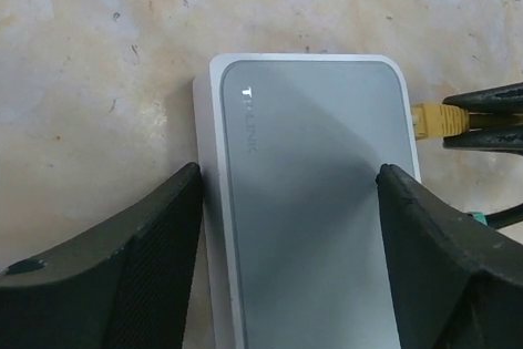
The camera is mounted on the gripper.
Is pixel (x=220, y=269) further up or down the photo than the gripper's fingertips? Down.
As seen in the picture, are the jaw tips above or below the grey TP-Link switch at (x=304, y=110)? Below.
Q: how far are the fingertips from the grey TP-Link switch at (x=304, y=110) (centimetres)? About 2.1 centimetres.
